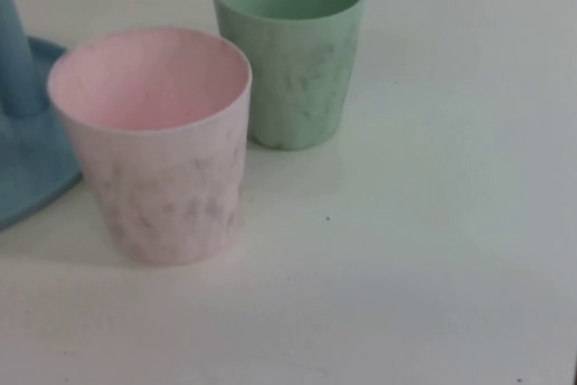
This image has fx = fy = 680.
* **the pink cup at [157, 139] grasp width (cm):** 7
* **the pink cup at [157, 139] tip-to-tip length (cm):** 10
